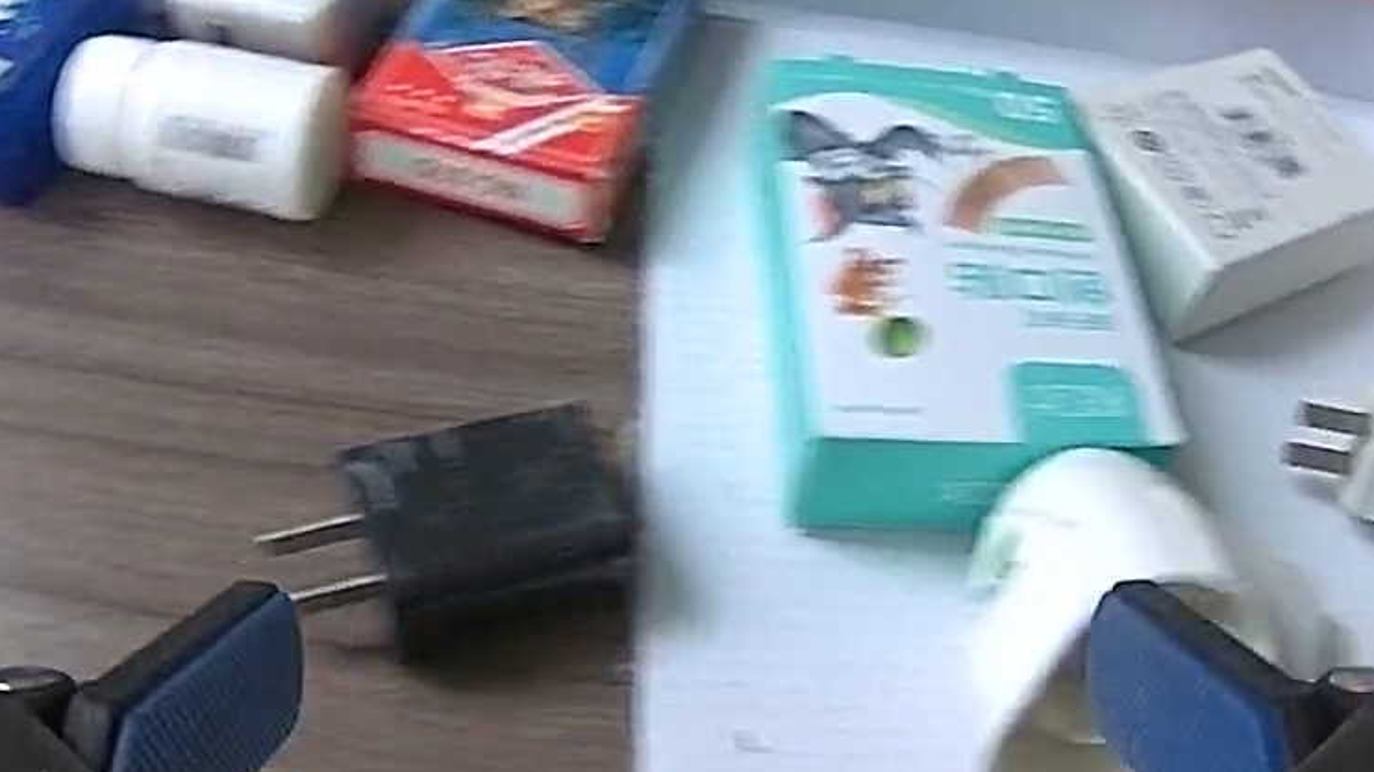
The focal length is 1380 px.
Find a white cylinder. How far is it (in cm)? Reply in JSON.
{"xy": [1067, 547], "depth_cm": 20.4}
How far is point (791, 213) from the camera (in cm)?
26.5
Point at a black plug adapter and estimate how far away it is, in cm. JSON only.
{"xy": [486, 532], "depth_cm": 22.2}
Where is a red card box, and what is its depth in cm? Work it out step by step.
Pixel: (532, 69)
Opposite edges: (399, 30), (647, 102)
Span in pixels = √((647 − 399)² + (102 − 30)²) = 258 px
Real span ≈ 6.0 cm
Depth = focal length × real span / span in pixels = 1380 × 6.0 / 258 = 32.1 cm
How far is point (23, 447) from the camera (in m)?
0.241
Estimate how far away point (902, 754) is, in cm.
22.6
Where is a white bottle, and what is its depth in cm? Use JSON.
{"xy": [199, 124], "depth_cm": 26.5}
